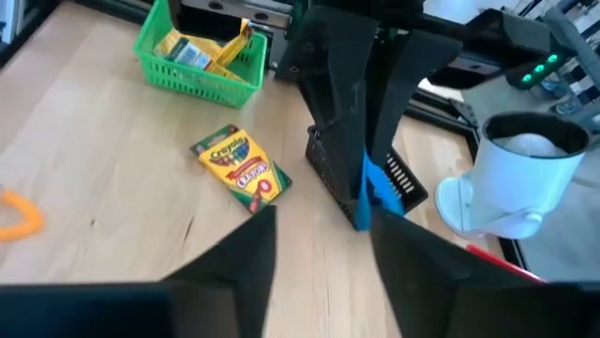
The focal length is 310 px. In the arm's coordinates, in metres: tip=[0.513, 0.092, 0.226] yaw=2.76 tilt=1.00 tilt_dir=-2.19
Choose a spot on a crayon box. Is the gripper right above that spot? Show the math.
Crayon box: at (242, 168)
Spot straight below the gripper: (223, 316)
Gap right in the picture: about -0.002 m
Gap up in the picture: about 0.163 m
Picture right, in the arm's axes = (cos(yaw), sin(yaw)) = (cos(2.76), sin(2.76)) = (-0.928, 0.372)
Picture up, in the arm's axes = (-sin(yaw), cos(yaw)) = (-0.372, -0.928)
Move = gap right * picture right + gap up * picture up = -0.002 * (-0.928, 0.372) + 0.163 * (-0.372, -0.928) = (-0.059, -0.152) m
Target = tip + move = (0.513, 0.092) + (-0.059, -0.152) = (0.454, -0.060) m
Length of the move = sqrt((-0.059)^2 + (-0.152)^2) = 0.163 m
Lined up (within 0.02 m)? 0.163 >= 0.02, so no
